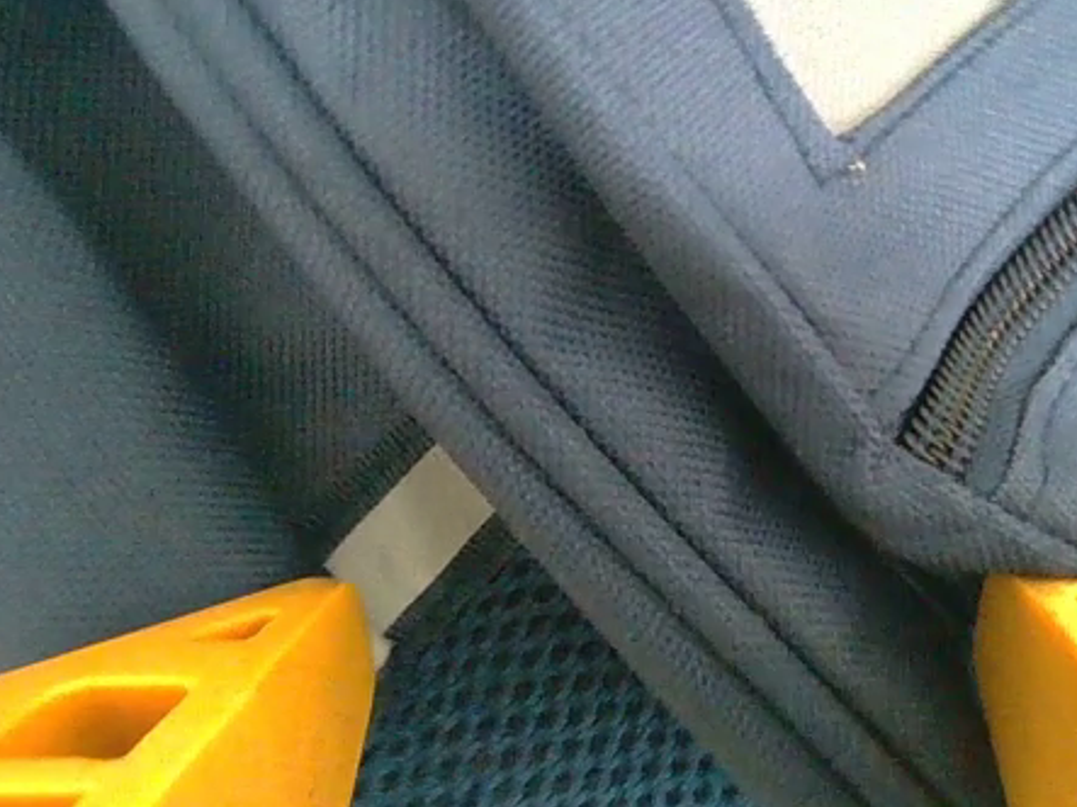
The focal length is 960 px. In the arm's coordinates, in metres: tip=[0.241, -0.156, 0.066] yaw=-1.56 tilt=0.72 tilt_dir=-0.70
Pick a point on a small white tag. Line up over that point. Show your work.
Small white tag: at (412, 540)
Where the gripper would land: (677, 625)
Gap right in the picture ≈ -0.021 m
Gap up in the picture ≈ 0.006 m
Picture right, in the arm's axes = (cos(yaw), sin(yaw)) = (cos(-1.56), sin(-1.56)) = (0.011, -1.000)
Picture up, in the arm's axes = (-sin(yaw), cos(yaw)) = (1.000, 0.011)
Move = gap right × picture right + gap up × picture up = -0.021 × (0.011, -1.000) + 0.006 × (1.000, 0.011) = (0.006, 0.021) m
Goal = tip + move = (0.241, -0.156) + (0.006, 0.021) = (0.247, -0.135) m
Distance to move = √(0.006² + 0.021²) = 0.022 m
Lined up before the move (within 0.02 m)? 0.022 ≥ 0.02, so no
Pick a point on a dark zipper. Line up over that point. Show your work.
Dark zipper: at (1063, 236)
Where the gripper would land: (677, 625)
Gap right in the picture ≈ 0.045 m
Gap up in the picture ≈ 0.040 m
Picture right, in the arm's axes = (cos(yaw), sin(yaw)) = (cos(-1.56), sin(-1.56)) = (0.011, -1.000)
Picture up, in the arm's axes = (-sin(yaw), cos(yaw)) = (1.000, 0.011)
Move = gap right × picture right + gap up × picture up = 0.045 × (0.011, -1.000) + 0.040 × (1.000, 0.011) = (0.040, -0.045) m
Goal = tip + move = (0.241, -0.156) + (0.040, -0.045) = (0.281, -0.201) m
Distance to move = √(0.040² + (-0.045)²) = 0.060 m
Lined up before the move (within 0.02 m)? 0.060 ≥ 0.02, so no
